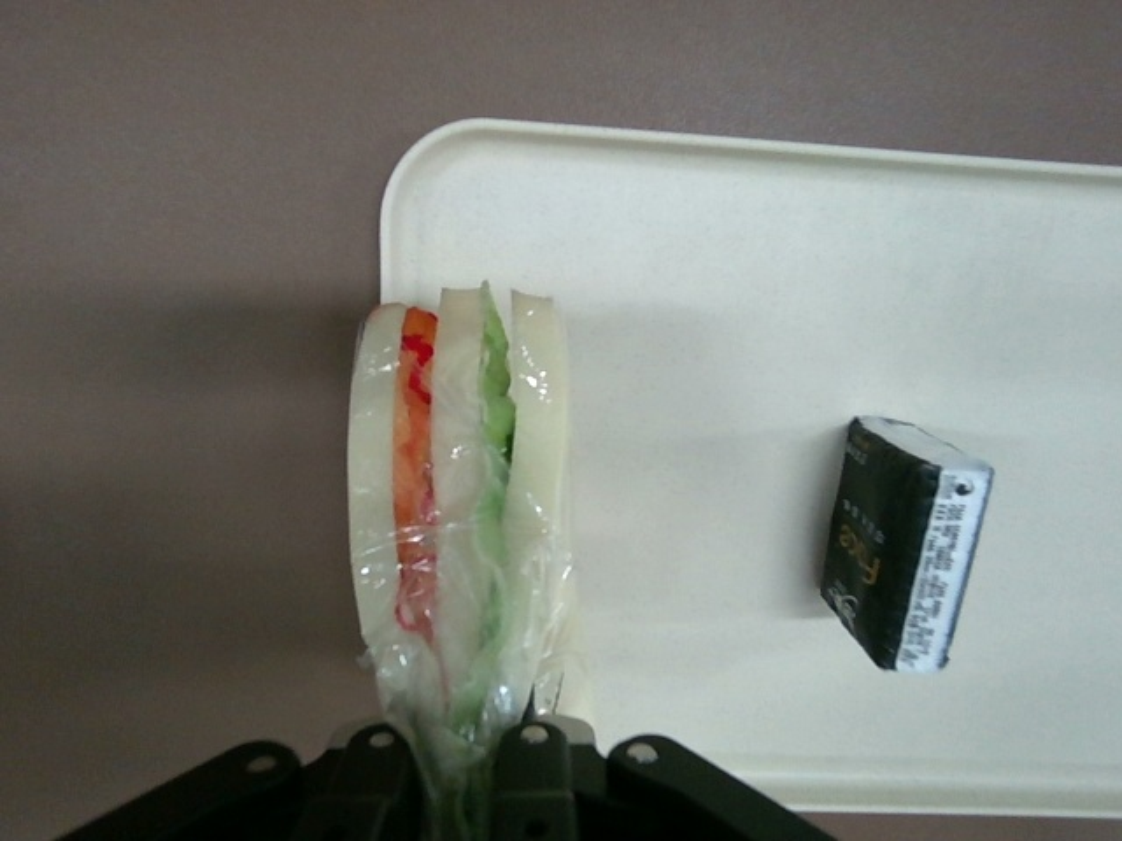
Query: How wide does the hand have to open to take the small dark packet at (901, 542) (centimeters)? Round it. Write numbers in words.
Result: five centimetres
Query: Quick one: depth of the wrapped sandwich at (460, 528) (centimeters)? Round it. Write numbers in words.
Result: thirteen centimetres
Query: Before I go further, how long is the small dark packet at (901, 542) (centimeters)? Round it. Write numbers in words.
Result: eight centimetres
